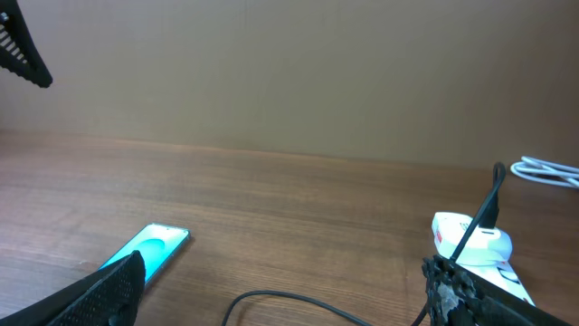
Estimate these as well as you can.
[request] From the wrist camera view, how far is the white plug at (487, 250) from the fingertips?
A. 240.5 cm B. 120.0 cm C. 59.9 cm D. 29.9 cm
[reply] D
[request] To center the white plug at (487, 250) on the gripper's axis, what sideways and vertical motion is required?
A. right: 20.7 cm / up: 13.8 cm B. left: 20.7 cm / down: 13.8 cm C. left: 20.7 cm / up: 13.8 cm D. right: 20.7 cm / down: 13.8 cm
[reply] D
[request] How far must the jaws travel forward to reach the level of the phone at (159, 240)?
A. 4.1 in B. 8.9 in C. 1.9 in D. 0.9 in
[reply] B
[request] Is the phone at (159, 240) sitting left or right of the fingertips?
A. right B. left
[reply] B
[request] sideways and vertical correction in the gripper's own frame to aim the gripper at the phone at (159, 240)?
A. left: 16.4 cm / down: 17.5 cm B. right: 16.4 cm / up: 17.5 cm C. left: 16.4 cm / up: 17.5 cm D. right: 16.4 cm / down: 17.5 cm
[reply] A
